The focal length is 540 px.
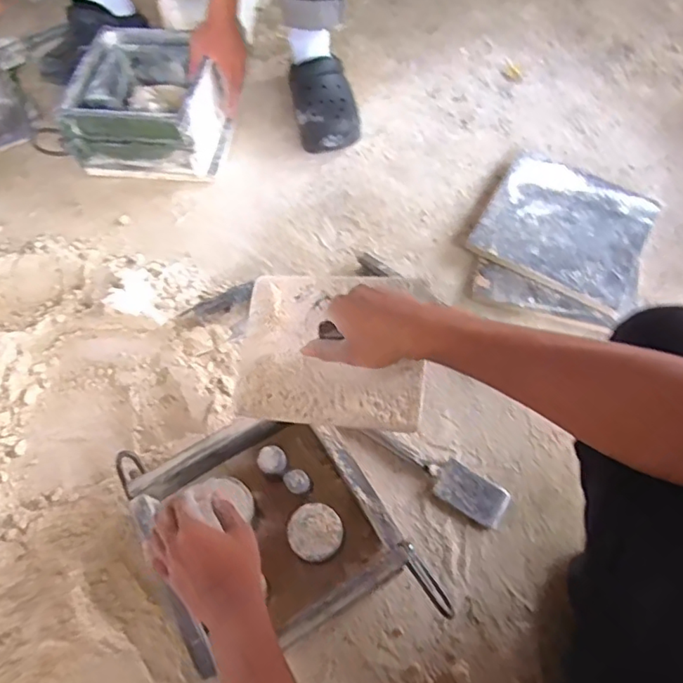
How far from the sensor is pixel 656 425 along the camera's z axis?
34.8cm

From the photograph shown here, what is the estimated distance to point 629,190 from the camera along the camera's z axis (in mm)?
926

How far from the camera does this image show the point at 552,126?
1.003 m

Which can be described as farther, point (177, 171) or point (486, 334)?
point (177, 171)

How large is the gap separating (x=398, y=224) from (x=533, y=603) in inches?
23.25

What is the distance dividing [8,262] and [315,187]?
518mm

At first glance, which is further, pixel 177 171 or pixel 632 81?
pixel 632 81

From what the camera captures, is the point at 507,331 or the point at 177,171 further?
the point at 177,171

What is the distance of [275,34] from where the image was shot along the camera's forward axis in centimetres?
114.2

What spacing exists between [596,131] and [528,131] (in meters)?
0.126

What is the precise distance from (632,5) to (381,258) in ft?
2.787

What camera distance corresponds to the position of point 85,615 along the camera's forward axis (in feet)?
2.144

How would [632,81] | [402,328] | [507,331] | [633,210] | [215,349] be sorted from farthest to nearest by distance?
[632,81]
[633,210]
[215,349]
[402,328]
[507,331]

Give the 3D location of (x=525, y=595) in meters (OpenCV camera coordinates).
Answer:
(0.225, 0.311, 0.664)

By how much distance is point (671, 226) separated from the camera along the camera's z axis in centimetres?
92.5

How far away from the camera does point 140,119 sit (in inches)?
33.43

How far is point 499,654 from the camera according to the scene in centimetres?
63.5

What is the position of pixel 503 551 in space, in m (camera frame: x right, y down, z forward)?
(0.205, 0.267, 0.687)

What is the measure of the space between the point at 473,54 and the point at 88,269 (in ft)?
2.777

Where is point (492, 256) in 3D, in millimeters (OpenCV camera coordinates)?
(238, -133, 850)

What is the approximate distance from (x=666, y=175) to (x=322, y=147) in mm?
596

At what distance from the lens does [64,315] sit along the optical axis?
829 mm

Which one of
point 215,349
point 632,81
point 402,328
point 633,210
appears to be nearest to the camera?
point 402,328
